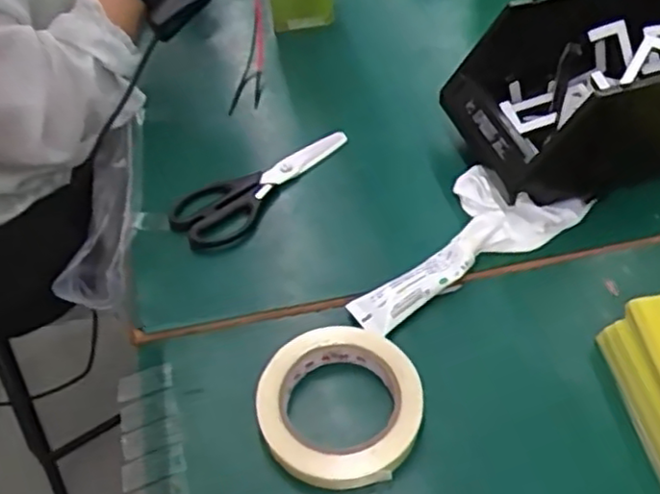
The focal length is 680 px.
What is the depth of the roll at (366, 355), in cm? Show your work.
Edge pixels: (255, 407), (423, 407)
True span across the view ≈ 11.9 cm
Apparent span = 423 − 255 = 168 px
Depth = focal length × true span / apparent span = 680 × 11.9 / 168 = 48.2 cm
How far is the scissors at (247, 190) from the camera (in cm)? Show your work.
Edge pixels: (168, 216), (347, 140)
True span across the view ≈ 18.5 cm
Apparent span = √((347 − 168)² + (216 − 140)²) = 194 px
Depth = focal length × true span / apparent span = 680 × 18.5 / 194 = 64.8 cm
